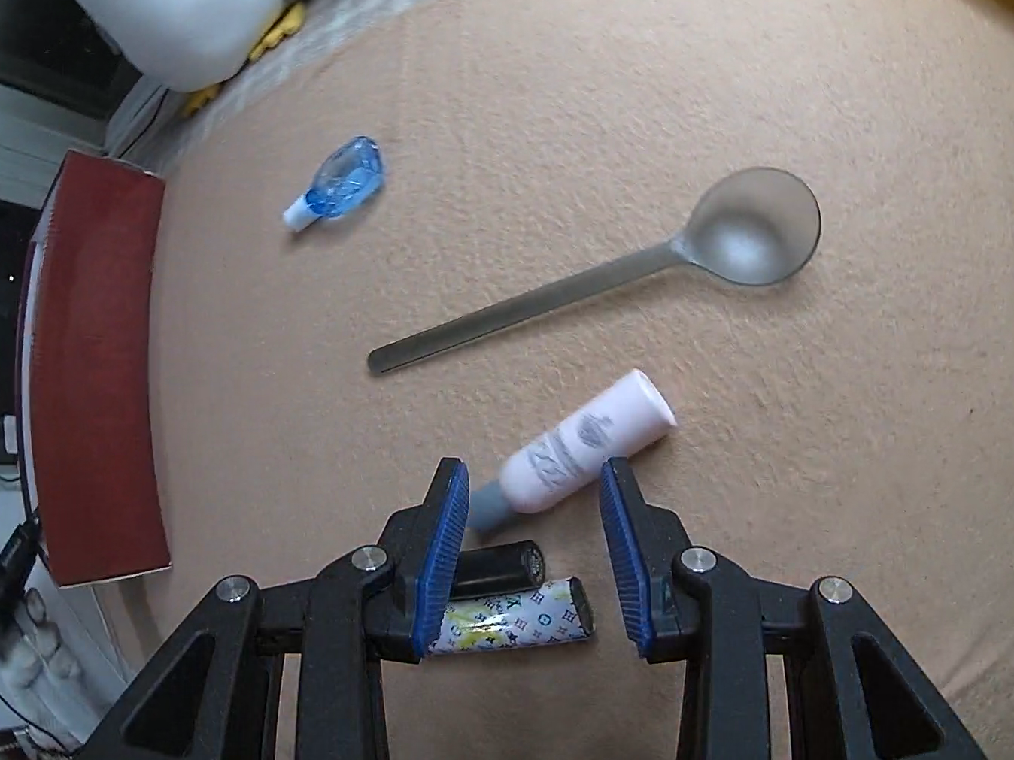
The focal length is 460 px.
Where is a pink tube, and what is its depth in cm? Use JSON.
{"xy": [583, 443], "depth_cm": 12.6}
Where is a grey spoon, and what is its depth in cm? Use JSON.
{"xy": [605, 274], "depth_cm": 14.5}
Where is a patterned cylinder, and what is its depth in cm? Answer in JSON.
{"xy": [516, 618], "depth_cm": 13.5}
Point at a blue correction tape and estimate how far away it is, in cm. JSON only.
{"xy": [342, 186], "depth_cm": 18.1}
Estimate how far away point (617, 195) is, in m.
0.15
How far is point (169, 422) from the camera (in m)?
0.24
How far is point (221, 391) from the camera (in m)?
0.22
